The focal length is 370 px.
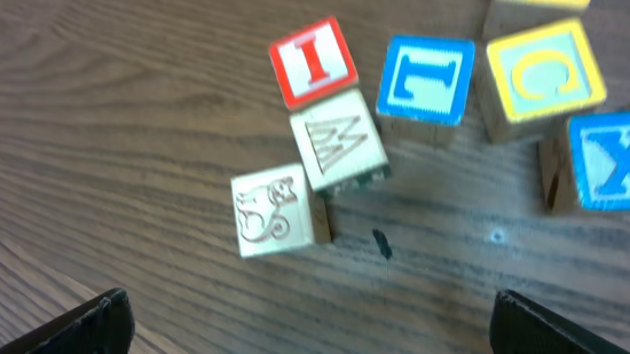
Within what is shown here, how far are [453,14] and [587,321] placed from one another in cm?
13.3

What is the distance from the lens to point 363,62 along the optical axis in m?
0.17

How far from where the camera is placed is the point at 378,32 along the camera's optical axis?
0.17m

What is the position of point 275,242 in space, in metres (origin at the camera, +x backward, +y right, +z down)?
(-0.137, -0.015, 0.024)

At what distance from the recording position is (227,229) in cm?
17.6

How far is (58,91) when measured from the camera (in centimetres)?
22.0

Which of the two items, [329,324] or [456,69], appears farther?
[329,324]

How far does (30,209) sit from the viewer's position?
0.21 metres

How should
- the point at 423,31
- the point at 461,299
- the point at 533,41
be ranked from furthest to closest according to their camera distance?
the point at 423,31 > the point at 461,299 > the point at 533,41

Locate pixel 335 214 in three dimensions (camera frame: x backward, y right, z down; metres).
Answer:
(-0.164, 0.009, 0.017)

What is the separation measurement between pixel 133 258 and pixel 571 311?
19.2 centimetres

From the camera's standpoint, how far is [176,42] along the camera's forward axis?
0.663 feet

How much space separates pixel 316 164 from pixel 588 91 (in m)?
0.09

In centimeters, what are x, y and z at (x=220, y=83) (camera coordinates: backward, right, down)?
(-19.0, -4.9, -4.8)

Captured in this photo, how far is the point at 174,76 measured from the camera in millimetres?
199

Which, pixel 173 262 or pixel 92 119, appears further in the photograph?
pixel 92 119

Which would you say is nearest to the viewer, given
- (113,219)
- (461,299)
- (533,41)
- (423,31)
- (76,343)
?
(76,343)

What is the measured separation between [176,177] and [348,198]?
89mm

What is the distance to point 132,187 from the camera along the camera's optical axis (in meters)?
0.19

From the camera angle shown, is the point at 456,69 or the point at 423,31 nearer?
the point at 456,69

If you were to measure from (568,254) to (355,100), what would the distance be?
98mm

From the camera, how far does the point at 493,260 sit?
145 mm

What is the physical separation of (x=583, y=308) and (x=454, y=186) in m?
0.06
